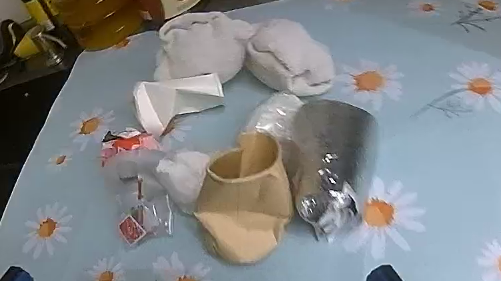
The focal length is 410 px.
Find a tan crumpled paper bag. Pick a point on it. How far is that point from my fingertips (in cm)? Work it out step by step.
Where the fingertips would meet: at (198, 273), depth ≈ 12.9 cm
Tan crumpled paper bag: at (245, 200), depth ≈ 24.9 cm
Forward = object depth - fingertip depth = 24.9 - 12.9 = 12.0 cm
Right of the fingertips ≈ 3.0 cm
Down from the fingertips ≈ -1.2 cm
Distance = sqrt(forward^2 + right^2 + down^2) = sqrt(12.0^2 + 3.0^2 + (-1.2)^2) = 12.4 cm
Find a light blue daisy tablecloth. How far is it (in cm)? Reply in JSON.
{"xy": [499, 144], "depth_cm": 25.4}
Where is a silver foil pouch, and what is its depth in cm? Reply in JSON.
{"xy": [328, 158], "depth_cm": 24.9}
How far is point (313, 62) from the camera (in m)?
0.330
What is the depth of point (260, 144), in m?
0.262
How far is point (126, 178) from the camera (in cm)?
33.7
